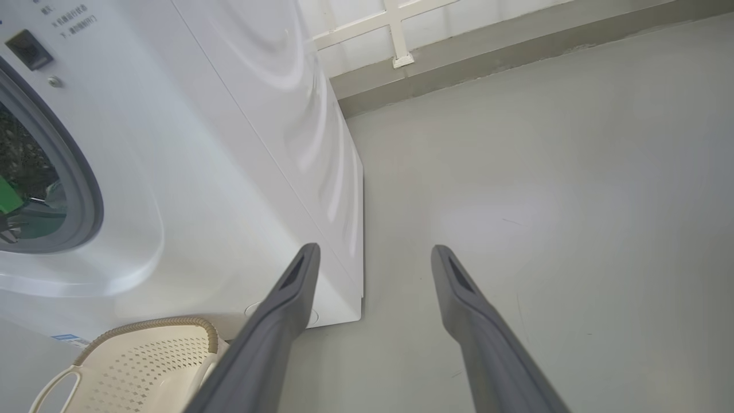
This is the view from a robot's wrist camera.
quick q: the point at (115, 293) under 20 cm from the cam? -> No.
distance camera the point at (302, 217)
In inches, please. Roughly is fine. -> It's about 12 in away.
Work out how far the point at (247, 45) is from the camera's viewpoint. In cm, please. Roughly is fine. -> 26 cm from the camera.
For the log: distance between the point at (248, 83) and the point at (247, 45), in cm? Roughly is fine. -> I'd say 4 cm.
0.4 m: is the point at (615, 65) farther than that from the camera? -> Yes.
